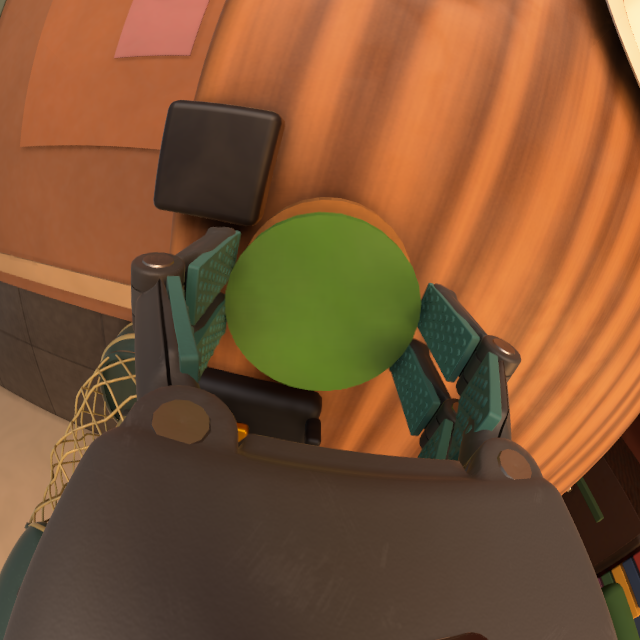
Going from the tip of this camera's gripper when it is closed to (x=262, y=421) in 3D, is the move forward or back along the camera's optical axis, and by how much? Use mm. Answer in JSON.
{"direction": "forward", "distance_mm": 70}

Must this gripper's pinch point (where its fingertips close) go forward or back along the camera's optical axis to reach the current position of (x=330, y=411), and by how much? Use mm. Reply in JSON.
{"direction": "forward", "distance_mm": 88}

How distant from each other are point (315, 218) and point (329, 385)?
81 millimetres

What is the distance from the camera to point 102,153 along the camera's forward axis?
776 mm

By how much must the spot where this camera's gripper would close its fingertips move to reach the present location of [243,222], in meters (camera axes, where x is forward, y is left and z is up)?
(0.003, 0.036, 0.044)

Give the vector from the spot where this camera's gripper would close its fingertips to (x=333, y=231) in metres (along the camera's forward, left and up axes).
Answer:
(-0.015, -0.004, 0.033)

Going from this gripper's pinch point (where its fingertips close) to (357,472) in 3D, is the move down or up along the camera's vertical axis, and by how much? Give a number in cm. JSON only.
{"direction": "down", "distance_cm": 2.2}

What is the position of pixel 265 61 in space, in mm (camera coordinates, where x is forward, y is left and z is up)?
(110, 26, 124)

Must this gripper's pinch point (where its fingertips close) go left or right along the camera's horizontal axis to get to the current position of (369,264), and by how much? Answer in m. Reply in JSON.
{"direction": "right", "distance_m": 0.018}

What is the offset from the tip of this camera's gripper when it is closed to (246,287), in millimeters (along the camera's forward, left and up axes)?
(-3, 32, 13)

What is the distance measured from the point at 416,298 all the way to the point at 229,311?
3.20 inches

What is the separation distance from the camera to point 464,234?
0.15 m

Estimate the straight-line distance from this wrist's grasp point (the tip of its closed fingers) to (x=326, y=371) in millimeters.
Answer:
31

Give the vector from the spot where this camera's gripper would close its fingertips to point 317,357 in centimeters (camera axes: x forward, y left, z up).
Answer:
(1.4, 0.3, -1.8)

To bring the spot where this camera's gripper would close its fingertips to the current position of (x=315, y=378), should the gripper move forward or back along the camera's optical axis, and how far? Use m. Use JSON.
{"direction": "forward", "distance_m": 0.020}

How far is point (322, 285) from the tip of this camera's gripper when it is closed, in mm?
14

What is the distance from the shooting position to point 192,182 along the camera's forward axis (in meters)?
0.12

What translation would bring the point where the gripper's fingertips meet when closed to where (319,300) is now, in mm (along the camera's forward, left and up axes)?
(0, 2, 8)

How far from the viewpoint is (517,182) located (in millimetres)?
137

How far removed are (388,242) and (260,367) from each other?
0.271 feet
